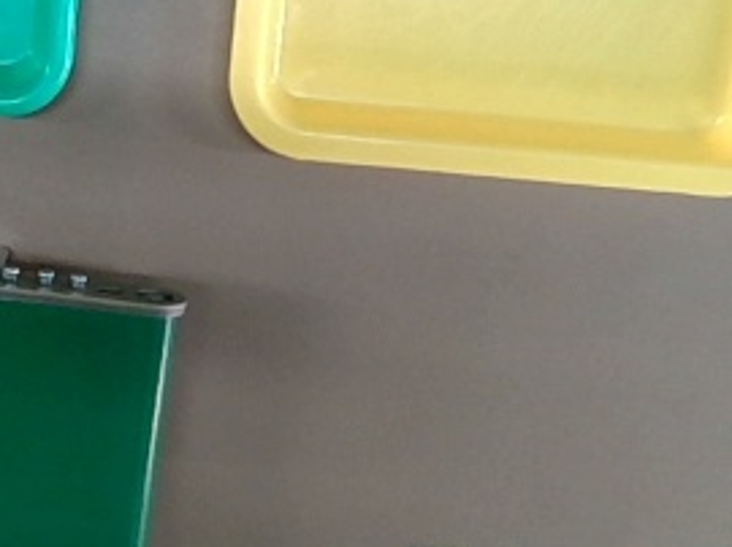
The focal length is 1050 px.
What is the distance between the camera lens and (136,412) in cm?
45.2

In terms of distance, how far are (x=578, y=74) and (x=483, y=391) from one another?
0.537 feet

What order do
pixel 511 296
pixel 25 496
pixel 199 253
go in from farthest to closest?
pixel 511 296 → pixel 199 253 → pixel 25 496

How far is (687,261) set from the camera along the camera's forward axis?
55.1 centimetres

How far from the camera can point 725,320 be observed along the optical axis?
564 millimetres

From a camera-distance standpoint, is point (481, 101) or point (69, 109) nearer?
point (69, 109)

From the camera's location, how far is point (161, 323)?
0.443 metres

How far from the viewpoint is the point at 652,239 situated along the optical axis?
1.786ft

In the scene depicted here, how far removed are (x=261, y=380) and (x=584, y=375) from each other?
6.40 inches

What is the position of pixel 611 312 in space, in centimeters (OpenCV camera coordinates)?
(11.9, 1.8, 55.2)

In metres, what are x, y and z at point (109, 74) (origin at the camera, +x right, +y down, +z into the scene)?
(-0.119, -0.093, 0.473)

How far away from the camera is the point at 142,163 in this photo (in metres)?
0.488

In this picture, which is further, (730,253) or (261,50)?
(730,253)

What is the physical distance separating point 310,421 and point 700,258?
0.208 meters

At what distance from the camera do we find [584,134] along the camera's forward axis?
0.515 m

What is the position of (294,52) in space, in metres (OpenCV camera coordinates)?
(-0.034, -0.103, 0.484)

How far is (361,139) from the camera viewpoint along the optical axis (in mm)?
479

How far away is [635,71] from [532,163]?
70mm

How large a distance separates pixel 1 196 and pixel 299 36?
0.160 meters

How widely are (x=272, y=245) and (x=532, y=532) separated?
0.686 feet

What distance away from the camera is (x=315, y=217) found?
0.511 meters

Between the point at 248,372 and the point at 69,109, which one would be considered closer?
the point at 69,109

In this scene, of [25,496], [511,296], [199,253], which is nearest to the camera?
[25,496]
